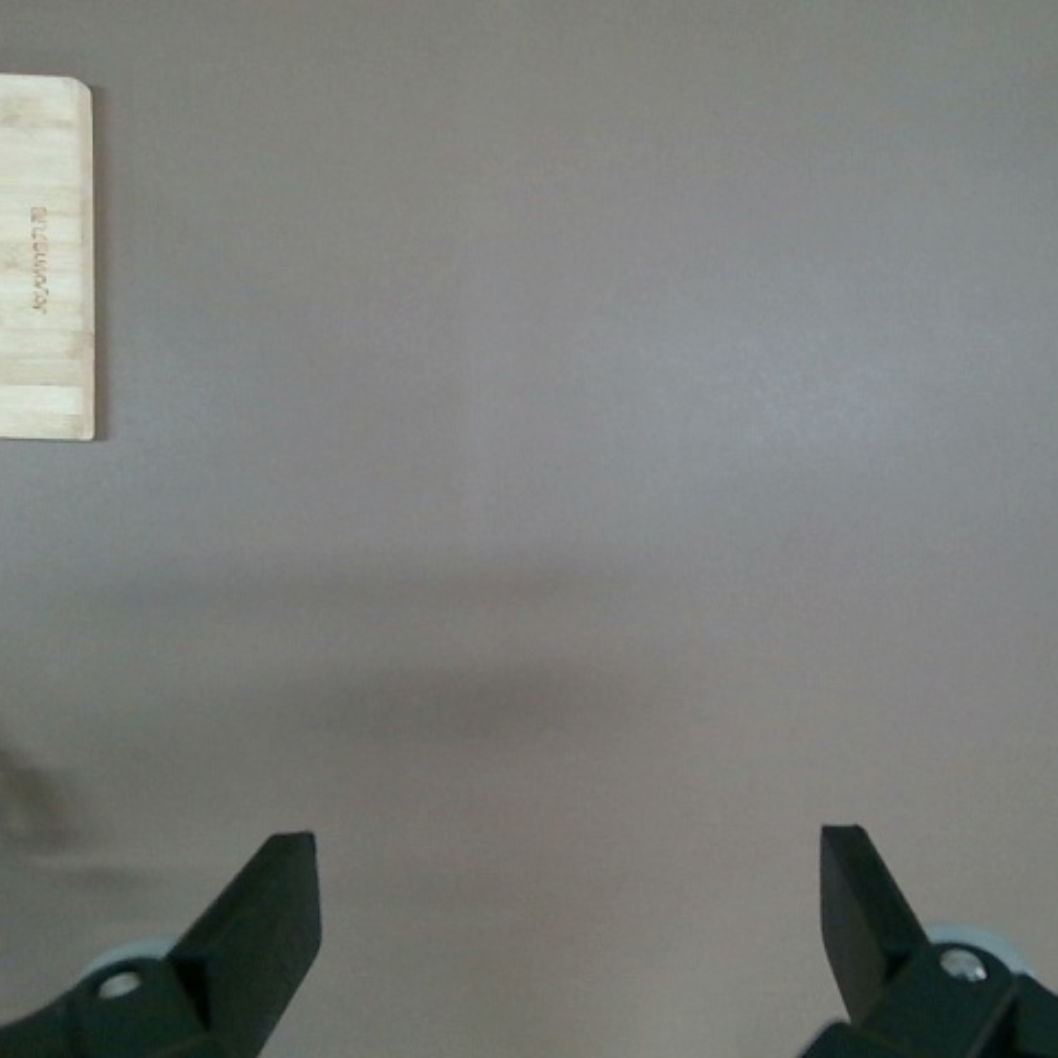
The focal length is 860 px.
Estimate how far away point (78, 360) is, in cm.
57.9
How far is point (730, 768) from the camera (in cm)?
60.4
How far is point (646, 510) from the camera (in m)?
0.591
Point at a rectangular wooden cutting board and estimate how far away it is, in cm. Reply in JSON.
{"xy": [1, 137], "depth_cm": 56.6}
